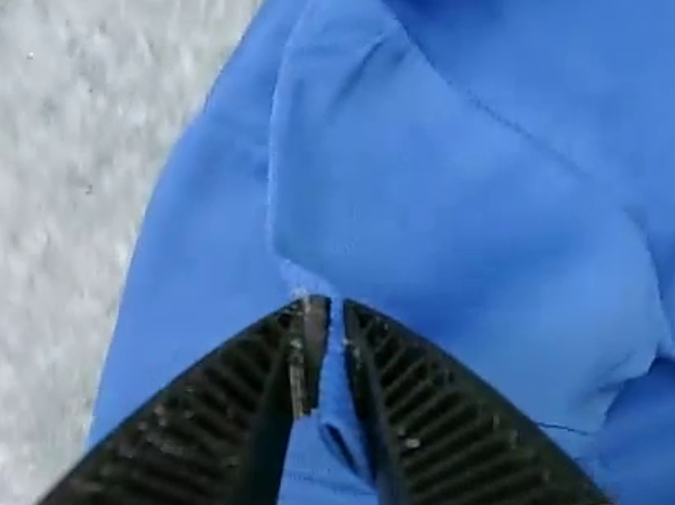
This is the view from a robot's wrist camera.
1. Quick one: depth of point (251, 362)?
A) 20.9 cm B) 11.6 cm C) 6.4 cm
B) 11.6 cm
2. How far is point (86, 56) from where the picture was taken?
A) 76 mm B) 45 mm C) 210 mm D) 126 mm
C) 210 mm
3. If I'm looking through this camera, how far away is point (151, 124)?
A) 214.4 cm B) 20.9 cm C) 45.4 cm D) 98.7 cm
B) 20.9 cm
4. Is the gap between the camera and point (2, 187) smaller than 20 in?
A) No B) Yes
B) Yes
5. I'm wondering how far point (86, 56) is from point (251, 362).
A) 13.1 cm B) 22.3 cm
A) 13.1 cm
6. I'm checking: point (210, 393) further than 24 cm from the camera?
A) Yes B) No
B) No
